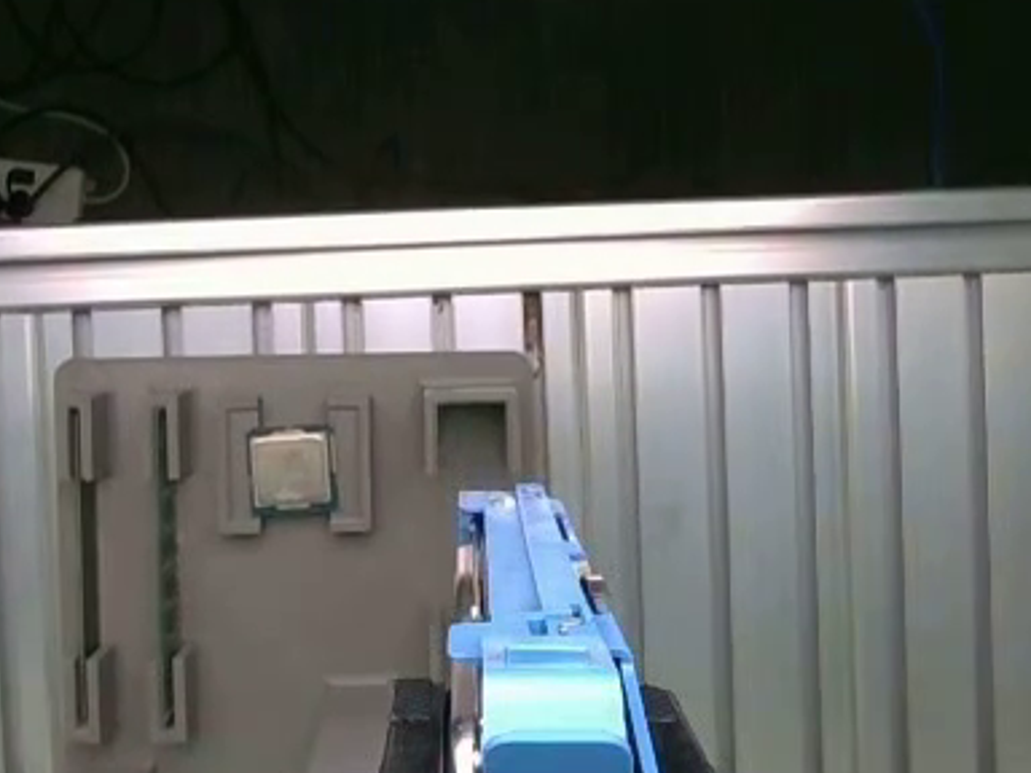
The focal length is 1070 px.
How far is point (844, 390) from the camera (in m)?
0.473
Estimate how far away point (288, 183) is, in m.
1.284
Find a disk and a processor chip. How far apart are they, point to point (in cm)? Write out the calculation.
Disk: pixel (530, 599), depth ≈ 16.3 cm
Processor chip: pixel (283, 468), depth ≈ 44.7 cm
Offset across the image ≈ 9.1 cm
Depth offset = 44.7 - 16.3 = 28.4 cm
Total distance = √(offset across the image² + depth offset²) = √(9.1² + 28.4²) = 29.8 cm
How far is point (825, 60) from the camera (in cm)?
130.7
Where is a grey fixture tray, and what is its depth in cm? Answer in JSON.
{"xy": [283, 548], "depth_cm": 45.7}
